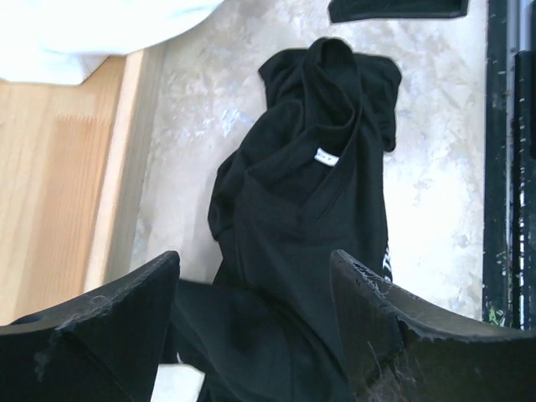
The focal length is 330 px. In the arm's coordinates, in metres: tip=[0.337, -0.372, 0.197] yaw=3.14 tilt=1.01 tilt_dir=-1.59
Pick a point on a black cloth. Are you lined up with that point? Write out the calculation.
Black cloth: at (286, 208)
Where the gripper would land if lowered straight down: (256, 259)
Error right in the image ≈ 0.024 m
Error up in the image ≈ 0.040 m
Image right, in the arm's axes = (cos(yaw), sin(yaw)) = (cos(3.14), sin(3.14)) = (-1.000, 0.002)
Image up, in the arm's axes = (-sin(yaw), cos(yaw)) = (-0.002, -1.000)
Move = error right × image right + error up × image up = 0.024 × (-1.000, 0.002) + 0.040 × (-0.002, -1.000) = (-0.024, -0.040) m
Target = tip + move = (0.337, -0.372) + (-0.024, -0.040) = (0.313, -0.412) m
Distance to move = √((-0.024)² + (-0.040)²) = 0.047 m
Lined up (within 0.02 m)? 0.047 ≥ 0.02, so no
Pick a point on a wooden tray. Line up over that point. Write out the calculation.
Wooden tray: at (75, 142)
Where the gripper would land if lowered straight down: (256, 259)
Error right in the image ≈ -0.181 m
Error up in the image ≈ 0.116 m
Image right, in the arm's axes = (cos(yaw), sin(yaw)) = (cos(3.14), sin(3.14)) = (-1.000, 0.002)
Image up, in the arm's axes = (-sin(yaw), cos(yaw)) = (-0.002, -1.000)
Move = error right × image right + error up × image up = -0.181 × (-1.000, 0.002) + 0.116 × (-0.002, -1.000) = (0.181, -0.116) m
Target = tip + move = (0.337, -0.372) + (0.181, -0.116) = (0.518, -0.488) m
Distance to move = √(0.181² + (-0.116)²) = 0.215 m
Lined up already (within 0.02 m)? 0.215 ≥ 0.02, so no
